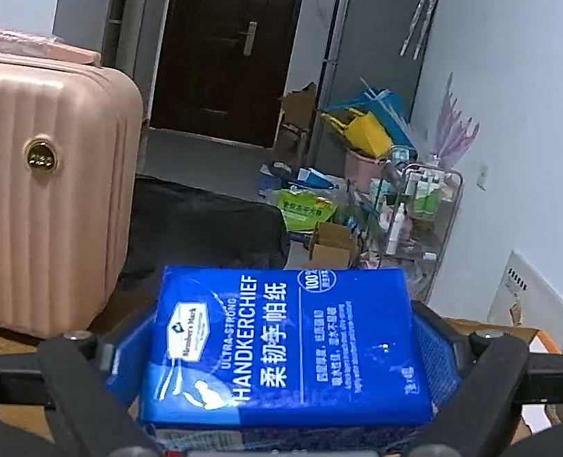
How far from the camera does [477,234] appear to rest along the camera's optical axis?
173.8 centimetres

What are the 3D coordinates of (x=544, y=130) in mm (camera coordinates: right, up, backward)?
(772, 274, -1354)

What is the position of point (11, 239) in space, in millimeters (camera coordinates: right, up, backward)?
(-215, -12, -372)

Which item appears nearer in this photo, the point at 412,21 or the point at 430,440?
the point at 430,440

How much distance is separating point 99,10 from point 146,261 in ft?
7.666

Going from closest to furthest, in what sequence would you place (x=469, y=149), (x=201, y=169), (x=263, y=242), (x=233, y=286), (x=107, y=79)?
(x=233, y=286) → (x=107, y=79) → (x=263, y=242) → (x=469, y=149) → (x=201, y=169)

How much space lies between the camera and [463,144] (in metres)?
1.990

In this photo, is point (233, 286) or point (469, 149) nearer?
point (233, 286)

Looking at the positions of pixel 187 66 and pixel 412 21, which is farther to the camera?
pixel 187 66

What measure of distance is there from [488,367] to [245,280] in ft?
0.243

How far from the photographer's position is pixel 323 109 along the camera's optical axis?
2.747m

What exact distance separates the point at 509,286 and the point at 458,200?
62.0 cm

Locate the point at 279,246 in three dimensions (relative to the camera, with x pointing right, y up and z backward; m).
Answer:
(-0.006, -0.041, -1.195)

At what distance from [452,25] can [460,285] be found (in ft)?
4.373

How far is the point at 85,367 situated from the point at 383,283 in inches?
3.36

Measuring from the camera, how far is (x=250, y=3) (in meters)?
4.281

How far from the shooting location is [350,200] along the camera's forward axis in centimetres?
264.4

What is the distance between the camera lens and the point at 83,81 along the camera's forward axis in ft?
1.147

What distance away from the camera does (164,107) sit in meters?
4.635

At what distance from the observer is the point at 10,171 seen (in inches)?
13.87

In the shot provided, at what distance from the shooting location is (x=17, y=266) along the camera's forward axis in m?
0.380

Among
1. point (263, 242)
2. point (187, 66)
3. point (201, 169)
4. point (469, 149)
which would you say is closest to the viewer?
point (263, 242)

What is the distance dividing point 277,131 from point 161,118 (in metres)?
1.103
